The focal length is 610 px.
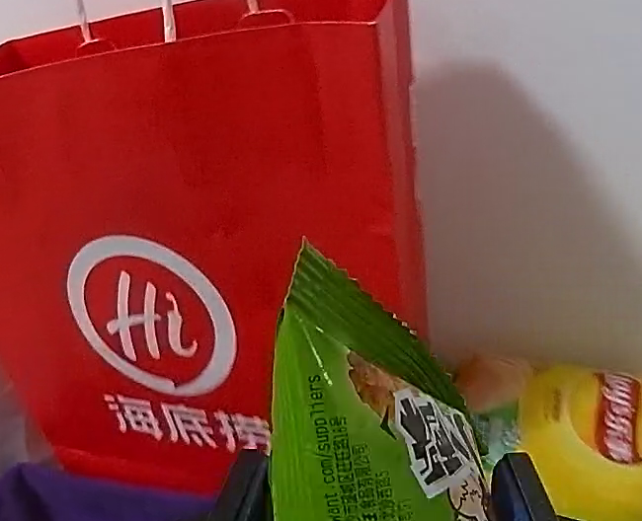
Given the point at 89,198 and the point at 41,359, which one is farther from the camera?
the point at 41,359

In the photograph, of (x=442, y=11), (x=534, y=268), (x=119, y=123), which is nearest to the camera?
(x=119, y=123)

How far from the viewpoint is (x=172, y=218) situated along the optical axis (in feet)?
0.729

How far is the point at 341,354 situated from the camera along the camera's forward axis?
91 mm

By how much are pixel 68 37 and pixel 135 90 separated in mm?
128

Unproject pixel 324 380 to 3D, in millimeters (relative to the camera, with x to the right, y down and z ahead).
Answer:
(0, 17, 86)

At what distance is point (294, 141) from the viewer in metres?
0.192

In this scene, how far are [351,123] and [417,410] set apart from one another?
0.111m

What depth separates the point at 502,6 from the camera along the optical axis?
28.0cm

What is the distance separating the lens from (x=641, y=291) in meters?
0.339

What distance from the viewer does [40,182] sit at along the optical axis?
0.746 feet

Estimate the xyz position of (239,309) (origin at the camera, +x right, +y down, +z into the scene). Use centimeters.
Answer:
(-3.2, 1.9, 23.8)

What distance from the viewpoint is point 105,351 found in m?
0.275

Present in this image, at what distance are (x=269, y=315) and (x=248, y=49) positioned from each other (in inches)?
4.09

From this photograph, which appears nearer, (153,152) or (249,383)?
(153,152)

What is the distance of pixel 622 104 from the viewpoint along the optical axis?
0.289 m

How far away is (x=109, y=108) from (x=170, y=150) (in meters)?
0.028

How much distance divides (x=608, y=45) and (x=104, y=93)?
0.792 feet

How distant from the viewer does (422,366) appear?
0.103 meters

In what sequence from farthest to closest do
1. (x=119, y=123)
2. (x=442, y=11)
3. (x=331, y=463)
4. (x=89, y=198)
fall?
(x=442, y=11) > (x=89, y=198) > (x=119, y=123) > (x=331, y=463)

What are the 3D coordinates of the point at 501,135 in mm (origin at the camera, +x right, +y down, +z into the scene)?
(96, -69, 314)

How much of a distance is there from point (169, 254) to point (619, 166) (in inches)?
9.47

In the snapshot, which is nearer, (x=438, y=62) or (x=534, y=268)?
(x=438, y=62)
